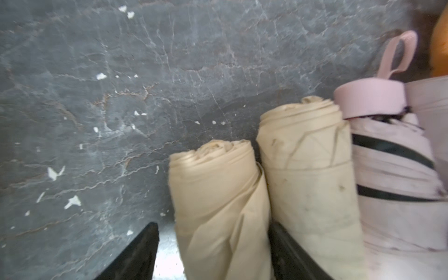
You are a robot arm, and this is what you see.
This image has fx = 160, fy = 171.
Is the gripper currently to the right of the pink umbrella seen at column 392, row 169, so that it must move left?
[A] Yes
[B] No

[B]

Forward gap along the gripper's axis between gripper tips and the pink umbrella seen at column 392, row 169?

0.019 m.

